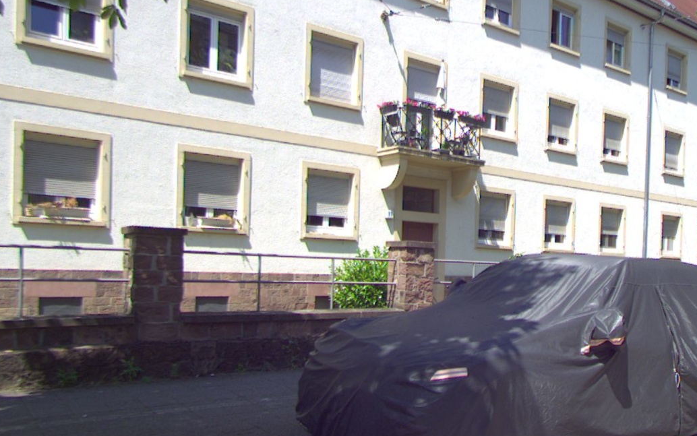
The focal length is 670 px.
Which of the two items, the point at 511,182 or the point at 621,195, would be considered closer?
the point at 511,182

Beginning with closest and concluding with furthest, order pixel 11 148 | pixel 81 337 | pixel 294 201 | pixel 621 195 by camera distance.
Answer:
1. pixel 81 337
2. pixel 11 148
3. pixel 294 201
4. pixel 621 195

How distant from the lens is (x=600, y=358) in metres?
4.49

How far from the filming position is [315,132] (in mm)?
15812

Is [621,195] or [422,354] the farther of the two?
[621,195]

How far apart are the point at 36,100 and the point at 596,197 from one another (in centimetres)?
1574

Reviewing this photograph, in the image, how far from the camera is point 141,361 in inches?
301

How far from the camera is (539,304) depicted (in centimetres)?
473

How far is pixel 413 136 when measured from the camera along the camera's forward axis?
55.8 ft

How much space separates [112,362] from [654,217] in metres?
20.3

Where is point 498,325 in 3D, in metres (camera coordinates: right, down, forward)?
(1.02, 0.70, 4.45)

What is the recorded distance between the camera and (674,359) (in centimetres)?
481

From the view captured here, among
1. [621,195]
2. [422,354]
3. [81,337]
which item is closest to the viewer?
[422,354]

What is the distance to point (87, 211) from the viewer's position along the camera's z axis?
1351 centimetres

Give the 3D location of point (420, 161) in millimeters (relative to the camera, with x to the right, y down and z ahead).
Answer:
(1883, -1396, 17285)

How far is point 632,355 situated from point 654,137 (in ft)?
67.5

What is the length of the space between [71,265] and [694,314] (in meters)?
11.2

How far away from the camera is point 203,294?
1429 centimetres

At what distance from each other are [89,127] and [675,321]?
11392mm

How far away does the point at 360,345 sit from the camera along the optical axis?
4540 mm

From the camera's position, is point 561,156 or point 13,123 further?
point 561,156

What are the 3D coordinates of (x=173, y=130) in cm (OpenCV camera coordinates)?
(-338, -164, 1420)

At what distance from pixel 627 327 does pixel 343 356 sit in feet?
6.49
